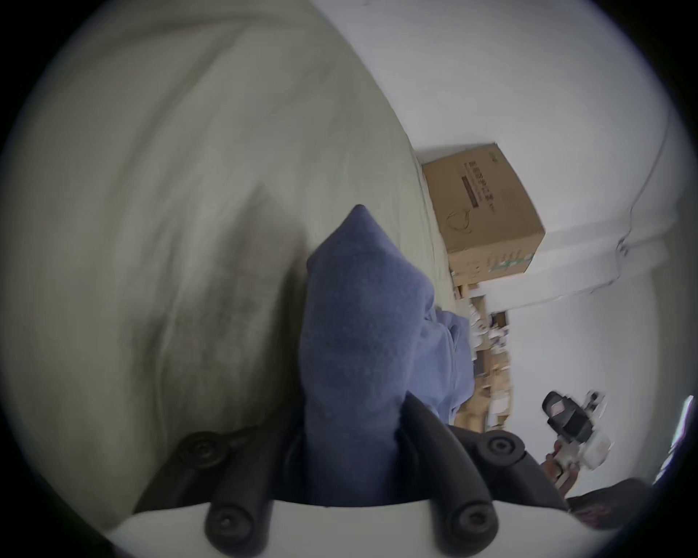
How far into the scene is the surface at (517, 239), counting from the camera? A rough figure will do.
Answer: 27 inches
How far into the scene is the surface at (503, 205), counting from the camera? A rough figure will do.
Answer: 29 inches
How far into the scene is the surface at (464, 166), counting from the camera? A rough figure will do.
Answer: 35 inches
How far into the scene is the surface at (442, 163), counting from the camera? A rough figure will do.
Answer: 38 inches
